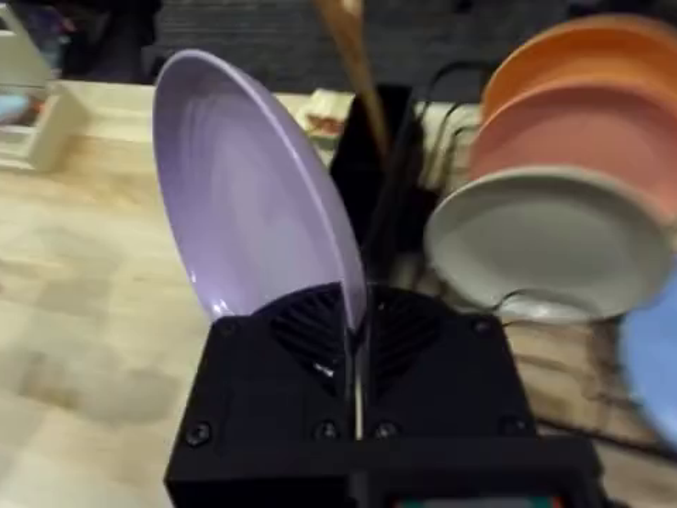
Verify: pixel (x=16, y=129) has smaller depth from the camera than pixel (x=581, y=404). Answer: Nope.
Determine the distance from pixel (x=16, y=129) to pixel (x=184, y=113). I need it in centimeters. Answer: 57 cm.
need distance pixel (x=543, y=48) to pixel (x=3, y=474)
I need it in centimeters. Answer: 64 cm.
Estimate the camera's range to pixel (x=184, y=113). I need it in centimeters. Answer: 23 cm.
